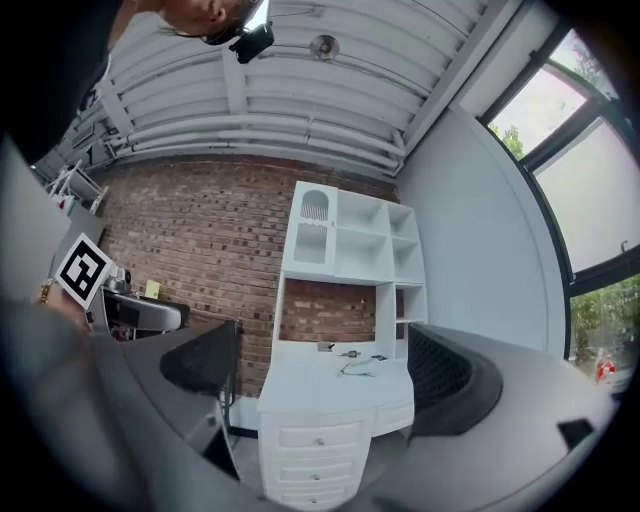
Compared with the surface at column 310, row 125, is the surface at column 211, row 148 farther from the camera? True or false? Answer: true
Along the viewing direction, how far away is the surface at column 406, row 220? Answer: 1.21 meters
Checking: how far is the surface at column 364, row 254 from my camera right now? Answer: 1.20 meters
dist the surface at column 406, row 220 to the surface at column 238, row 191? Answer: 1.55 meters
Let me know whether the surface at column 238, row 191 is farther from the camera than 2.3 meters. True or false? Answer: false
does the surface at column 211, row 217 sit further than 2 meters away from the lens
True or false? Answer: false
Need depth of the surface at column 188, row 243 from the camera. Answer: 1.01 meters
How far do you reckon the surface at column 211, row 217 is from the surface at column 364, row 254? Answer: 1.35 meters
